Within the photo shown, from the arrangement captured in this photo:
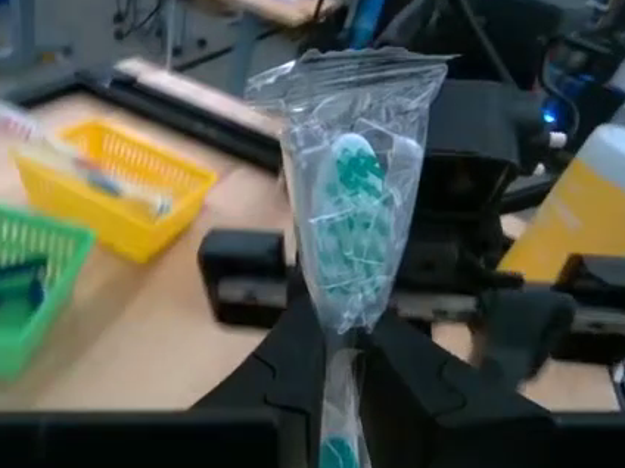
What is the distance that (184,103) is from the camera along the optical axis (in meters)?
0.673

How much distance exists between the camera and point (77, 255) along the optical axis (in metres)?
0.326

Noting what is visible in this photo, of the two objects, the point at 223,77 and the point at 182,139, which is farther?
the point at 223,77

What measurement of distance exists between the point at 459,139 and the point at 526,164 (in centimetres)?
3.0

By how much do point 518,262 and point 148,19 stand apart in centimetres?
363.3

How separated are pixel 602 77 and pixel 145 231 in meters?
3.874

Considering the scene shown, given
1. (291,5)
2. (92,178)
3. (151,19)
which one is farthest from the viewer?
(151,19)

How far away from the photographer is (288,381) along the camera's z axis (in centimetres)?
6.7

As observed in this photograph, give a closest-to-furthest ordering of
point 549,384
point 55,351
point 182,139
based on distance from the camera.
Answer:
point 55,351 < point 549,384 < point 182,139

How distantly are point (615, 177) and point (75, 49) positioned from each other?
124.44 inches

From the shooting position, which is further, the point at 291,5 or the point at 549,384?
the point at 291,5

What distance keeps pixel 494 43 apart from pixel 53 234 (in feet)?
1.040

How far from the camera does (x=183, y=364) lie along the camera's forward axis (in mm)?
352

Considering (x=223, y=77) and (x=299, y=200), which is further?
(x=223, y=77)

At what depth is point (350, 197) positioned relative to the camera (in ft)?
0.304

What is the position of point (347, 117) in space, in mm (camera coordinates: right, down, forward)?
(7, -24, 97)

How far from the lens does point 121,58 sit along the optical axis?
2.962 metres

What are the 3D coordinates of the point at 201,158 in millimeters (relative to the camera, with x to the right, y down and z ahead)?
(-141, -96, 600)

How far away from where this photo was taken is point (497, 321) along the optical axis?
17.6cm

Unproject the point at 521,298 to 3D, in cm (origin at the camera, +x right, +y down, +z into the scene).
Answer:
(7.6, 2.3, 17.6)

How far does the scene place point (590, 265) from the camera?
186mm

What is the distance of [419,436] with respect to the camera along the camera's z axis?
0.062m
